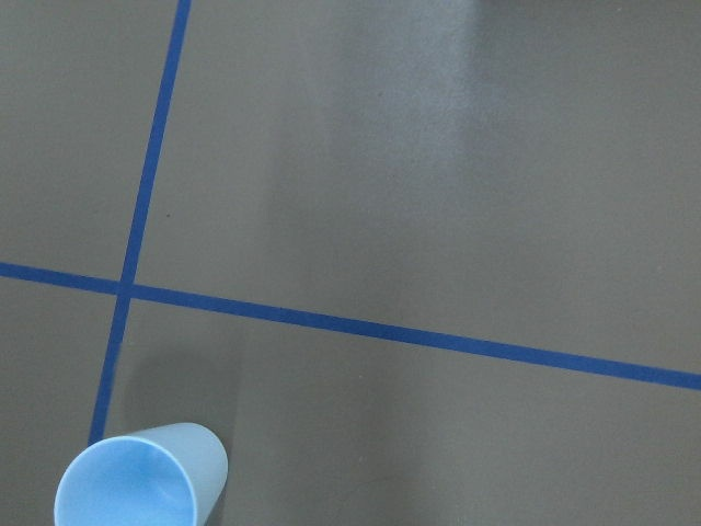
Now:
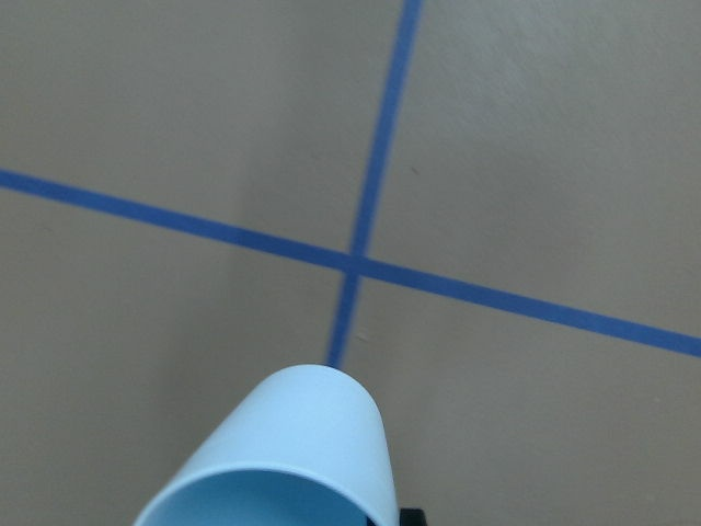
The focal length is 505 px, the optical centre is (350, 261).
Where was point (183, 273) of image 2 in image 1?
out of view
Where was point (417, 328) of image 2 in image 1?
[172, 336]
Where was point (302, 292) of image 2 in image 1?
[85, 313]
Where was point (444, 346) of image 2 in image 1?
[193, 350]
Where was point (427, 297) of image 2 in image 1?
[179, 311]
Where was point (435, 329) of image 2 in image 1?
[185, 336]
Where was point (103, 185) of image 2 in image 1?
out of view
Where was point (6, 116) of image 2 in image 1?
out of view
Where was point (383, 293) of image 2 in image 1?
[146, 310]
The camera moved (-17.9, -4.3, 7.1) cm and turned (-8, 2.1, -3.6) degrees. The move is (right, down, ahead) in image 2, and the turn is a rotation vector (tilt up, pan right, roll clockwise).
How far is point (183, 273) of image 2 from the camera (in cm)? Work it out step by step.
Match in image 1: out of view, so can't triangulate
Estimated depth ≈ 29.3 cm
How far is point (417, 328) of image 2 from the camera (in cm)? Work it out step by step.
Match in image 1: (172, 336)
Lens distortion: small
Without the rotation = (172, 336) rotated by (8, -2.1, 3.6) degrees = (151, 254)
Parallax in x = 151 − 417 = -266 px
Pixels from centre = 151 − 350 = -199 px
Depth = (focal length × move right − pixels from centre × move ahead) / parallax = (505 × (-17.9) − (-199) × 7.1) / (-266) = (-9039.5 − (-1412.9)) / (-266) = -7626.6 / (-266) = 28.7 cm
